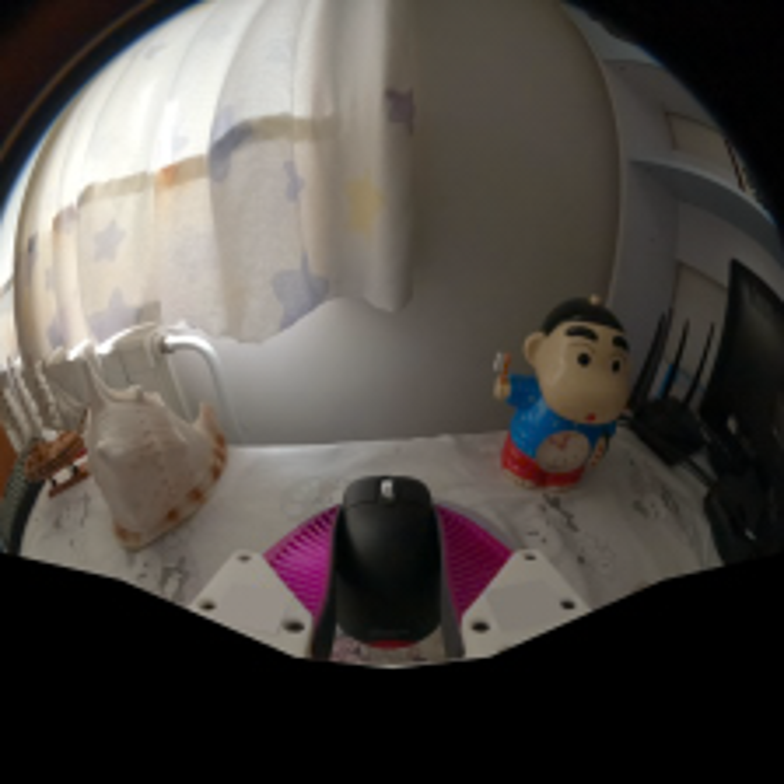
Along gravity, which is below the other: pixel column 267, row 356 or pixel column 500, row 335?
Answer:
Pixel column 267, row 356 is lower.
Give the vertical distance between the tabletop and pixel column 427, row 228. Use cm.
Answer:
Its height is 25.4 cm.
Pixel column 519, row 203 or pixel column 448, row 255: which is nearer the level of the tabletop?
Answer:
Pixel column 448, row 255 is lower.
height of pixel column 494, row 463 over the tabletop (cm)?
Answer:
Its height is 0.0 cm.
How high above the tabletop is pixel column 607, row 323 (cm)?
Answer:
Its height is 21.2 cm.
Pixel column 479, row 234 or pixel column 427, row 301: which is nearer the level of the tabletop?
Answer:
It's pixel column 427, row 301.
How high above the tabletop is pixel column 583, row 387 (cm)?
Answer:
It's 15.6 cm up.
